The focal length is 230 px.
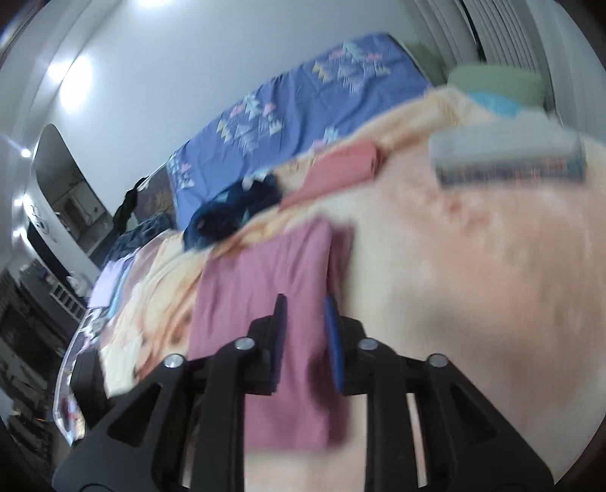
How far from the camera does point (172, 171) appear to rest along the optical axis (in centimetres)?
122.0

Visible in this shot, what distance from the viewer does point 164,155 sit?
130.5 cm

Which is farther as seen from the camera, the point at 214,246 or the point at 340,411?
the point at 214,246

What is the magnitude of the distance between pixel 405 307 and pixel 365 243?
9.6 centimetres

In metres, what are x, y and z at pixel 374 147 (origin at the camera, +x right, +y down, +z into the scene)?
(0.174, -0.218, 0.503)

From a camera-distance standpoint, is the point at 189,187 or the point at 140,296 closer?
the point at 140,296

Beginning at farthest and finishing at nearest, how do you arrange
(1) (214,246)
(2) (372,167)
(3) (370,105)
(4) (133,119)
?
(4) (133,119) > (3) (370,105) > (1) (214,246) > (2) (372,167)

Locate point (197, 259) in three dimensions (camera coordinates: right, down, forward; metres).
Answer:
(-0.237, 0.046, 0.489)

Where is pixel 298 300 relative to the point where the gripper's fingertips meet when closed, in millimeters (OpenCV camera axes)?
(-5, 26, 98)

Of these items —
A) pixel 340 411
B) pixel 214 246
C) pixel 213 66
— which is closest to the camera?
pixel 340 411

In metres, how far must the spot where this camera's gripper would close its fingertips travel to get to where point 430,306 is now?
0.104

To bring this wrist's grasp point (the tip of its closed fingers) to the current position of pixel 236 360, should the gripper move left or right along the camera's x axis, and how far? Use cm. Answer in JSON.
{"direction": "left", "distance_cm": 2.3}

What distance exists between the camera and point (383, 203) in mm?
288

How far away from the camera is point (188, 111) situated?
1163 millimetres

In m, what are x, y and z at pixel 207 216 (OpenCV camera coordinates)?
(-0.205, -0.049, 0.473)

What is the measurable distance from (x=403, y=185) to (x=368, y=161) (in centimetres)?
17.8

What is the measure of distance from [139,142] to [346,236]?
1.712 metres

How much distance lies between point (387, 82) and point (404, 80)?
9.0 cm

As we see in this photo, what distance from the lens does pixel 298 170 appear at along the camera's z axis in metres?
0.701

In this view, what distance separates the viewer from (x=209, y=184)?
1.171 metres

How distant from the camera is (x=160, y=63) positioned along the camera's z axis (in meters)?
0.965

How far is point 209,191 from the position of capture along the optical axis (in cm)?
117.3

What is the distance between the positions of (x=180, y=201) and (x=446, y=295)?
1.347 m

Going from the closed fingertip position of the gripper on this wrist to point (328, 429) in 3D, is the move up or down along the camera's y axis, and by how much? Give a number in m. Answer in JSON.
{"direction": "down", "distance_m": 0.099}

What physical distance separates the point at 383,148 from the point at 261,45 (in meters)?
1.087

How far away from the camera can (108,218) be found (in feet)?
10.122

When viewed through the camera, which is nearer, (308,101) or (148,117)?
(308,101)
